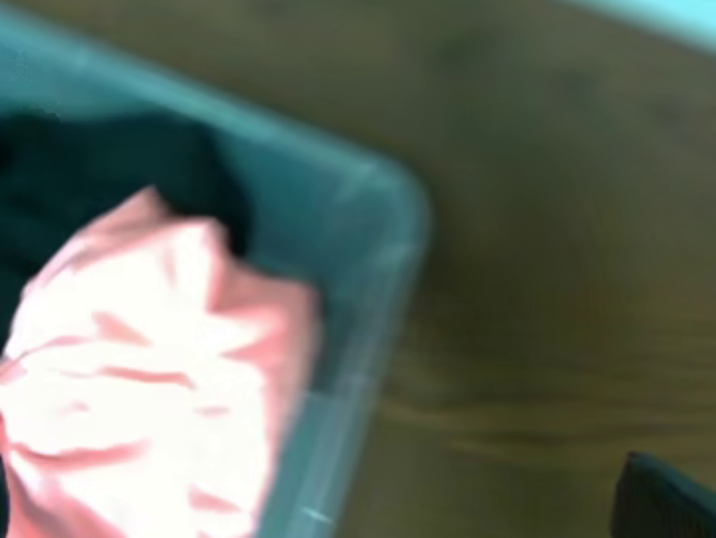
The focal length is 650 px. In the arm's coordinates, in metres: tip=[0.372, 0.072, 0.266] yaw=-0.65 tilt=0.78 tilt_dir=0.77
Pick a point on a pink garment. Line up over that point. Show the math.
Pink garment: pixel (135, 400)
Going straight down, the gripper lands at: (246, 494)
Error right in the picture: about -0.043 m
Error up in the picture: about 0.034 m
Picture right, in the arm's axes = (cos(yaw), sin(yaw)) = (cos(-0.65), sin(-0.65)) = (0.796, -0.605)
Picture up, in the arm's axes = (-sin(yaw), cos(yaw)) = (0.605, 0.796)
Move = error right * picture right + error up * picture up = -0.043 * (0.796, -0.605) + 0.034 * (0.605, 0.796) = (-0.014, 0.053) m
New position = tip + move = (0.372, 0.072) + (-0.014, 0.053) = (0.358, 0.125) m
Distance to move = sqrt((-0.014)^2 + 0.053^2) = 0.055 m
Already lined up (within 0.02 m)? 0.055 >= 0.02, so no
